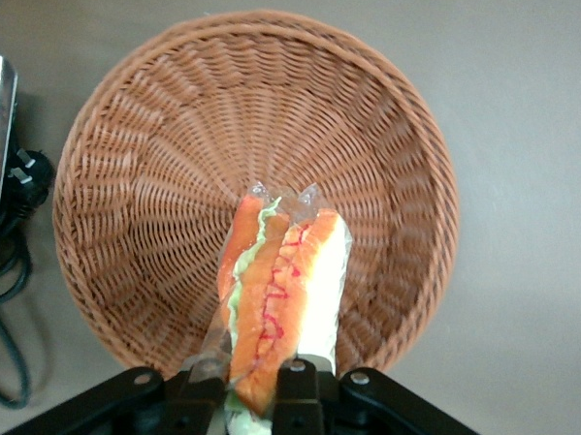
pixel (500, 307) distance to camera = 32.8 centimeters.
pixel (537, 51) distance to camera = 30.9 centimeters.
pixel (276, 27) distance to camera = 25.5 centimeters.
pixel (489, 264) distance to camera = 32.5 centimeters.
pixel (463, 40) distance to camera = 30.9 centimeters.
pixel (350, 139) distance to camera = 30.1 centimeters.
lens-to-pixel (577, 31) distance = 30.7 centimeters.
